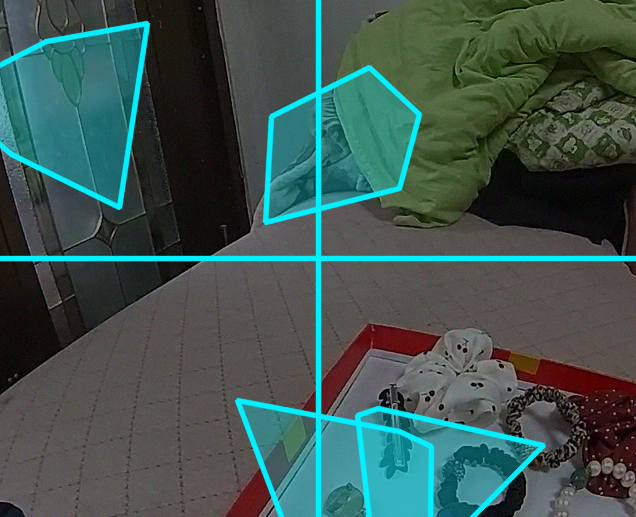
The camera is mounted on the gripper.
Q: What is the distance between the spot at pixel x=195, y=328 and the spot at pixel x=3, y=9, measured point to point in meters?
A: It's about 0.669 metres.
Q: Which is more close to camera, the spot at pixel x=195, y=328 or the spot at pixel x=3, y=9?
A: That's the spot at pixel x=195, y=328.
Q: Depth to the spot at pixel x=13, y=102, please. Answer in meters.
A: Approximately 0.664 metres.
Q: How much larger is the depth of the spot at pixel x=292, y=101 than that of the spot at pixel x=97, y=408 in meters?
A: Depth difference is 0.827 metres.
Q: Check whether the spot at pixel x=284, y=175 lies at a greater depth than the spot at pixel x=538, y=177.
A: Yes
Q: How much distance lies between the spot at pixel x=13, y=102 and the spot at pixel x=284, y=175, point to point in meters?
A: Looks like 0.481 metres.
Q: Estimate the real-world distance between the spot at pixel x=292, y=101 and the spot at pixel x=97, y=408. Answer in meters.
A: About 0.977 metres.
